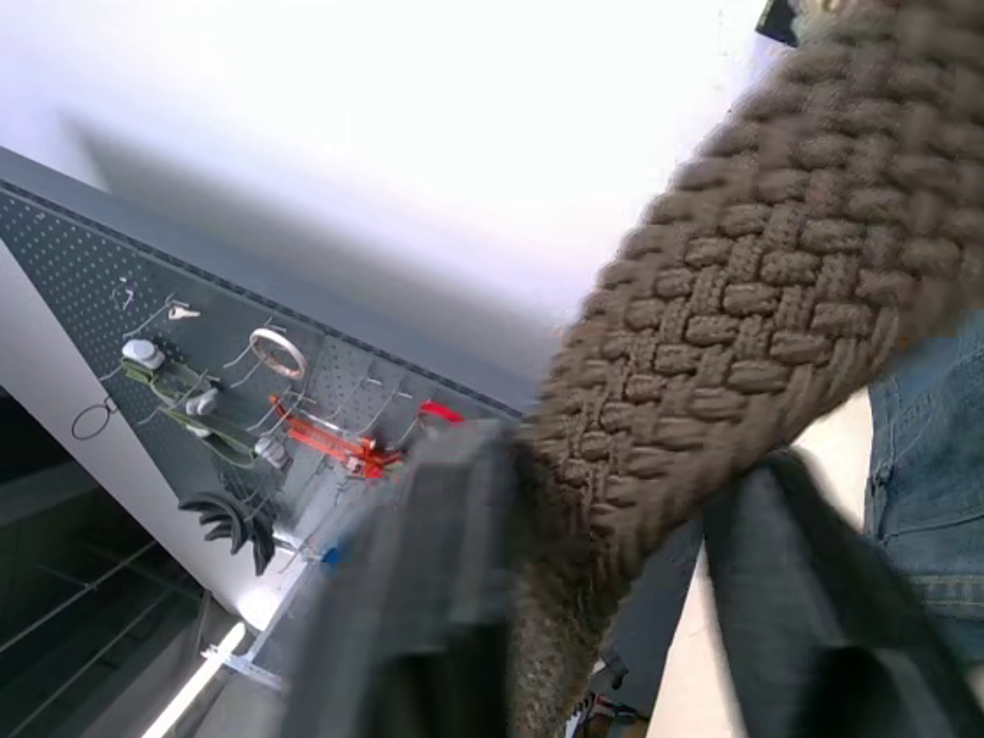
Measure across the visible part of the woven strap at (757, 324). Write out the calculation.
Real size ≈ 3.0 cm
Endpoints: (646, 216), (839, 403)
Size in the image = sqrt((839 - 646)^2 + (403 - 216)^2) = 269 px
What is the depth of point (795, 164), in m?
0.071
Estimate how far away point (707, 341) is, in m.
0.076
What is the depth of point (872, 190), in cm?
6.9
